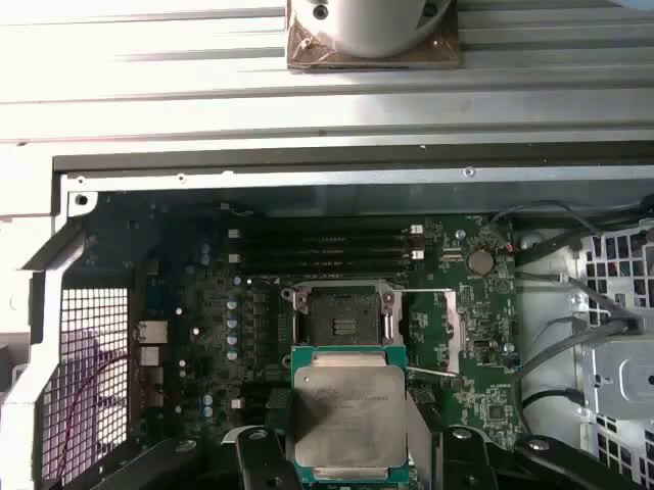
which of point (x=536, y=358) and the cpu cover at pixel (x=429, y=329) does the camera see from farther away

the cpu cover at pixel (x=429, y=329)

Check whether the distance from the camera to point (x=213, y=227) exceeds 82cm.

no

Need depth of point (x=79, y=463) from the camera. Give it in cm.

24.2cm

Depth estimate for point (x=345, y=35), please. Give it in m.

0.349m

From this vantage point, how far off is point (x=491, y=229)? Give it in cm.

33.7cm

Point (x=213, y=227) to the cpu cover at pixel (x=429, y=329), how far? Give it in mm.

200mm

